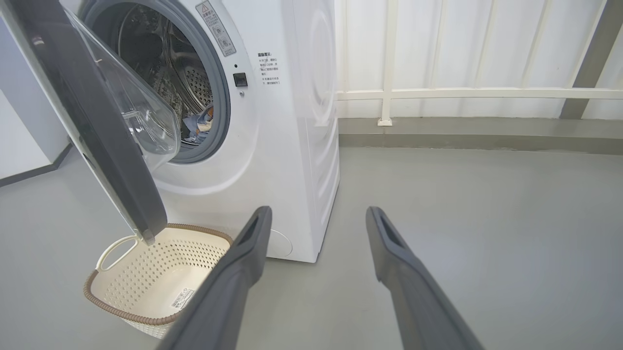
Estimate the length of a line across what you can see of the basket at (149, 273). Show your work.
Physical span ≈ 22.7 cm
Endpoints: (118, 316), (185, 225)
Span in the image = sqrt((185 - 118)^2 + (316 - 225)^2) = 113 px
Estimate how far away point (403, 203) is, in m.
0.76
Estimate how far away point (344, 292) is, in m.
0.51
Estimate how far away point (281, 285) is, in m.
0.55
